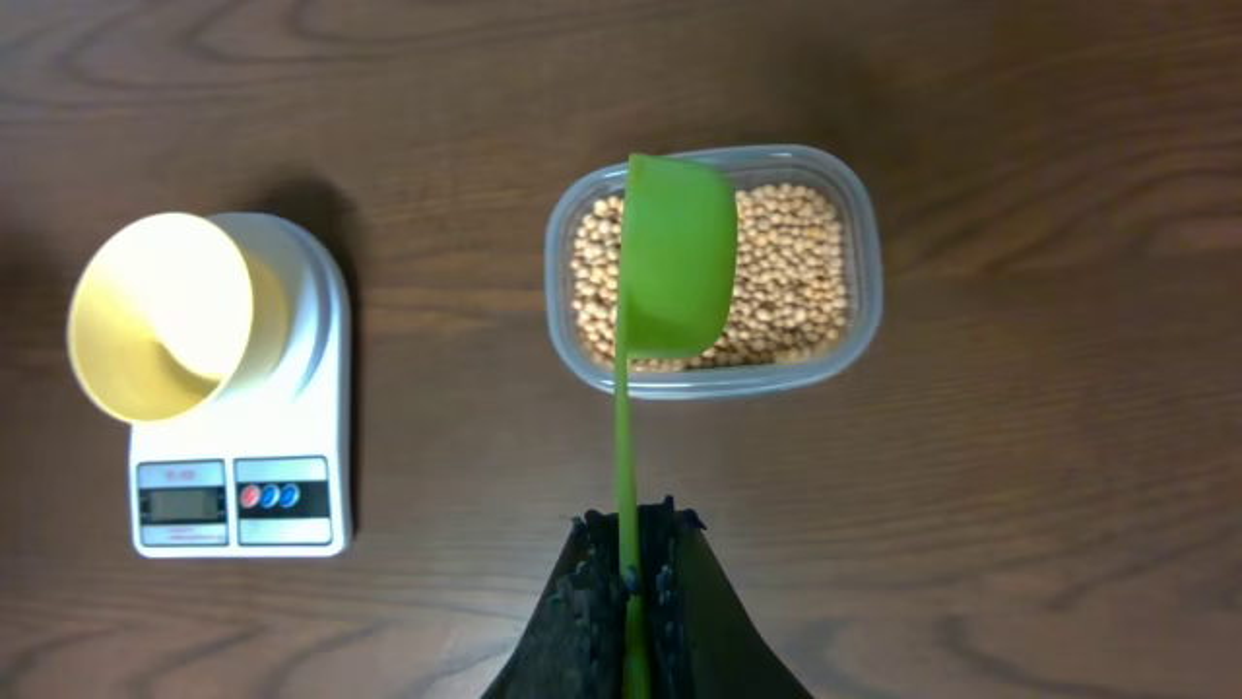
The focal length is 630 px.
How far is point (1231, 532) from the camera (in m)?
0.310
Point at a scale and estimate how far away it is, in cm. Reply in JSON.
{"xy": [239, 466], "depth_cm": 39.5}
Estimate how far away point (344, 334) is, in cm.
40.0
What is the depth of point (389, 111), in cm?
43.5
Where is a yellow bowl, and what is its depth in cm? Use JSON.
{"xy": [179, 309], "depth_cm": 38.9}
